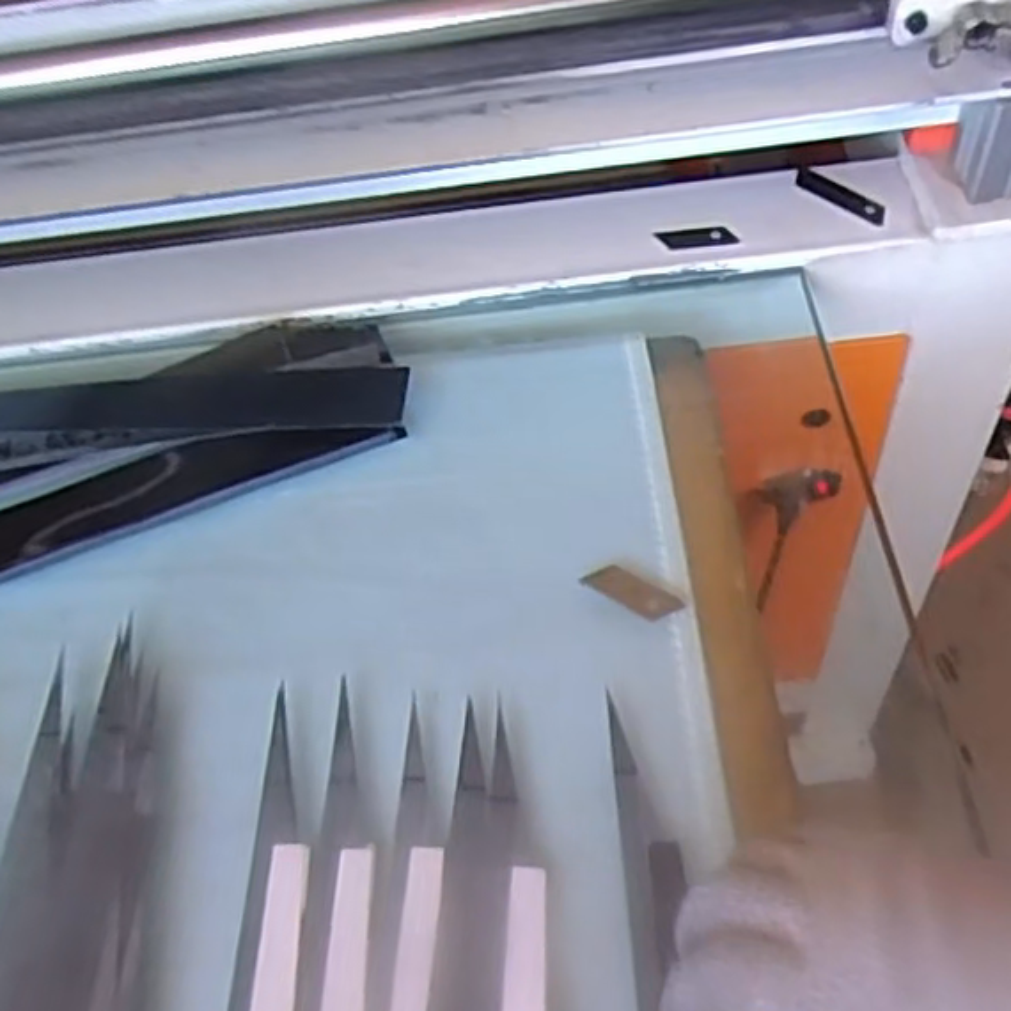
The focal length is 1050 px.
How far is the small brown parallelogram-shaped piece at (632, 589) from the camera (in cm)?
50.9
